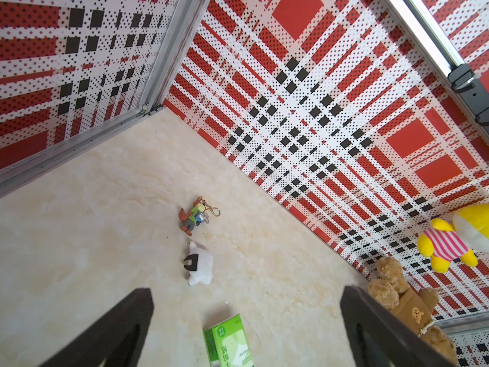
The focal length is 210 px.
Query: What is the depth gap between the gripper fingertips and the fox keychain, along the approach direction only (cm)? No need to be exact.
Result: About 24 cm.
Query: What is the depth gap between the gripper fingertips and the green packet, along the approach direction only (cm)? No need to be exact.
Result: About 9 cm.
Query: What is the depth gap between the gripper fingertips and the small white plush, along the approach direction only (cm)? No need to be exact.
Result: About 17 cm.
